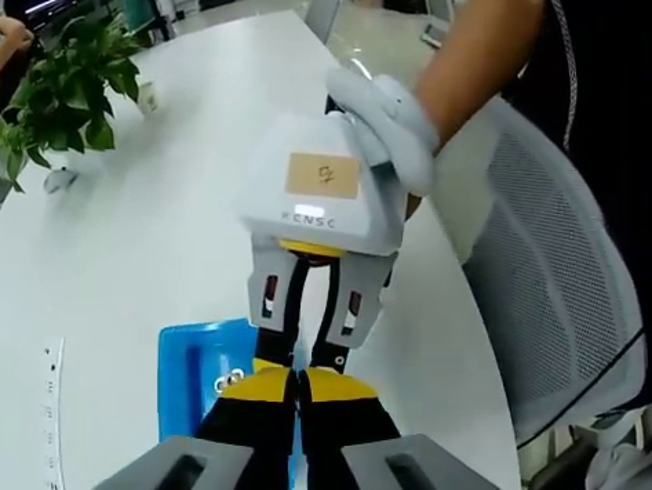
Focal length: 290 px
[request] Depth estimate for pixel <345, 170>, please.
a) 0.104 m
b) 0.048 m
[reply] a
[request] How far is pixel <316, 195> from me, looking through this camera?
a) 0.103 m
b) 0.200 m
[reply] a
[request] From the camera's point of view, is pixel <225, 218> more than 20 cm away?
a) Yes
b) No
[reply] a
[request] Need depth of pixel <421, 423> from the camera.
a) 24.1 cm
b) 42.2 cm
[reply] a
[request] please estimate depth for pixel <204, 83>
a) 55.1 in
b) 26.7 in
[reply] b
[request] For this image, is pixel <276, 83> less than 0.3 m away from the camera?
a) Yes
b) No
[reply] b
